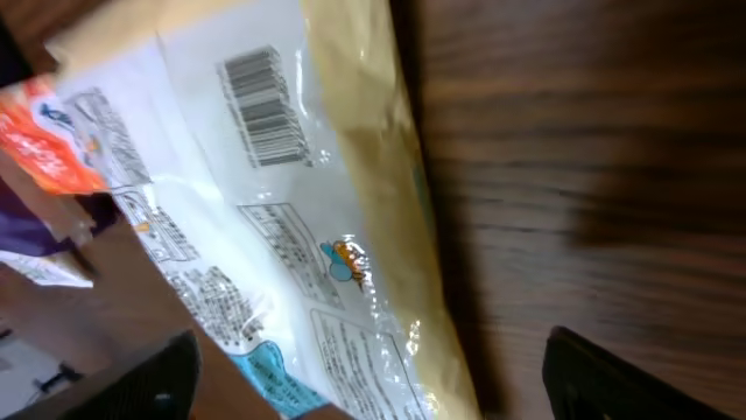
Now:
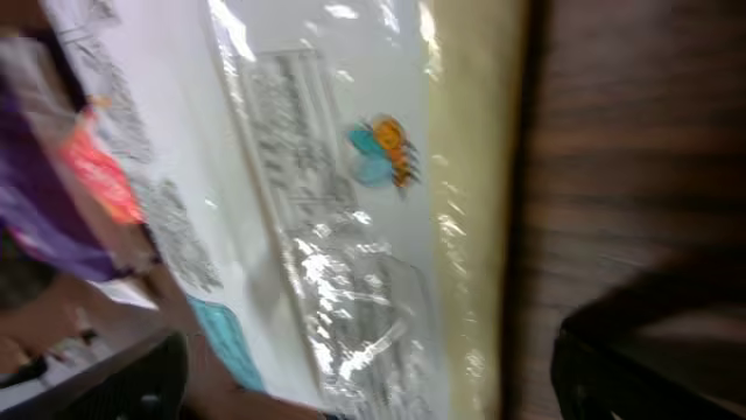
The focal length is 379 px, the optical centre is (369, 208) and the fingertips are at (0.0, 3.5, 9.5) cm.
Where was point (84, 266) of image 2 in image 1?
[17, 240]
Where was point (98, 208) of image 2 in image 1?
[29, 179]
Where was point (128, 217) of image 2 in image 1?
[65, 189]
